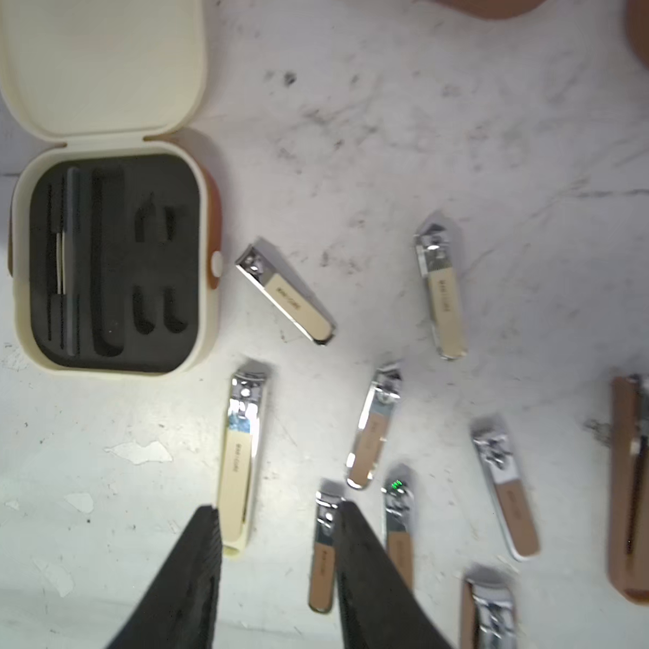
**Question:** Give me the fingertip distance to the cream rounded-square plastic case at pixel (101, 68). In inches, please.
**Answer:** 7.7

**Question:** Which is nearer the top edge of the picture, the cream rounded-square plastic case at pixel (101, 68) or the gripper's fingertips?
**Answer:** the cream rounded-square plastic case at pixel (101, 68)

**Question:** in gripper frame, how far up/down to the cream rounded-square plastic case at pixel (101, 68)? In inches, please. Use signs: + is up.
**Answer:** 4.3

